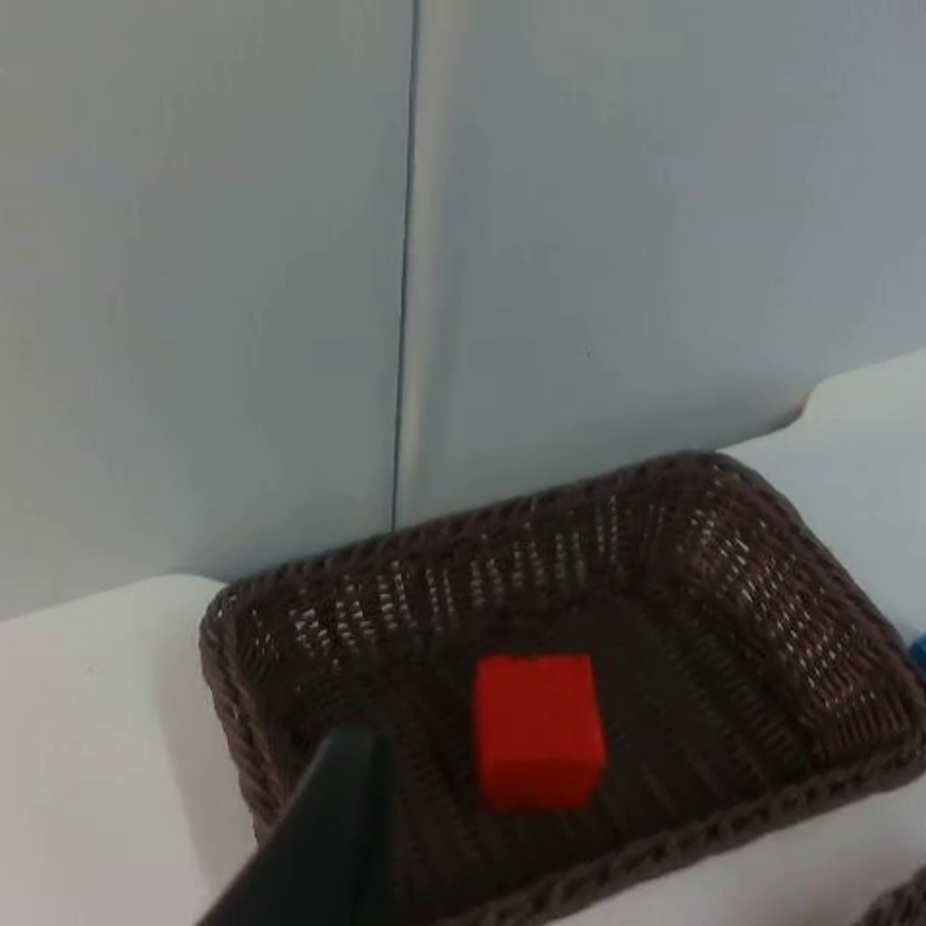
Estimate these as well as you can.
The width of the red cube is 0.052 meters.
